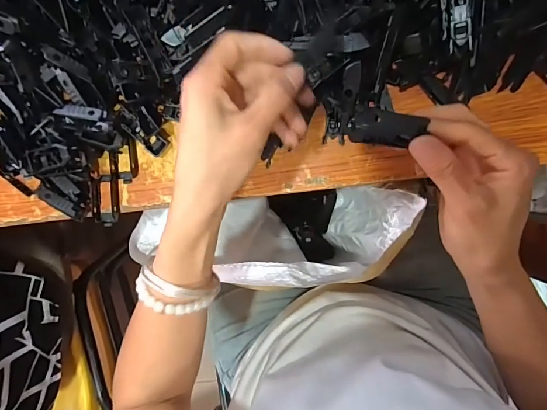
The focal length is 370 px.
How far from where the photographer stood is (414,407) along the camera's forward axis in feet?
0.686

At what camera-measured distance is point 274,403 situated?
9.82 inches

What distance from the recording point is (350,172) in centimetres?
35.9

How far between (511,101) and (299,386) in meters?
0.316

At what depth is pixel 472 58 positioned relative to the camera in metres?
0.302

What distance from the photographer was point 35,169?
341 millimetres

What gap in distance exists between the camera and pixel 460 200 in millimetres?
227

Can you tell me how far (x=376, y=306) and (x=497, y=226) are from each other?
0.533 feet

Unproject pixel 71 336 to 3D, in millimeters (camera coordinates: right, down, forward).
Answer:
(-317, 207, 577)

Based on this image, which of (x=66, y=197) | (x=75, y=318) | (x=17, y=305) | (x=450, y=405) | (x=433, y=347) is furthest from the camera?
(x=75, y=318)

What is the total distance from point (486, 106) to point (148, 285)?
13.40 inches

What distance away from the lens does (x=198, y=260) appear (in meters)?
0.260

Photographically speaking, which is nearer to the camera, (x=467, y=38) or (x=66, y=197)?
(x=467, y=38)

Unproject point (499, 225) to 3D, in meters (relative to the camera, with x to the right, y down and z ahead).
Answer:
(0.139, 0.012, 0.226)

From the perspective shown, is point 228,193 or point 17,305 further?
point 17,305

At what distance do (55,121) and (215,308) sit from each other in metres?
0.288

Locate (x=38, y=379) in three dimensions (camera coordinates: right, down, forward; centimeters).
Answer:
(-30.8, 22.9, 48.3)

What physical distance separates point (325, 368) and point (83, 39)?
13.39 inches

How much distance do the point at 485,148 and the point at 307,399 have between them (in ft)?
0.638

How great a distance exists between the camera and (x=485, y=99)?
34.8 centimetres

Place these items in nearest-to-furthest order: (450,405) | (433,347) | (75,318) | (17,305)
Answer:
(450,405) < (433,347) < (17,305) < (75,318)

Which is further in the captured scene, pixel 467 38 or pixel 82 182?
pixel 82 182

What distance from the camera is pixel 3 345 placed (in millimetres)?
436
